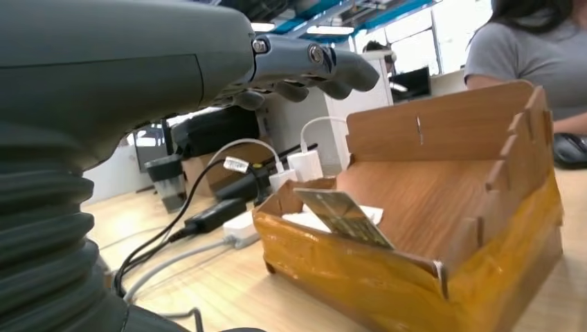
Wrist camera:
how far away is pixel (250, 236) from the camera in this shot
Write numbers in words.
forty-one centimetres
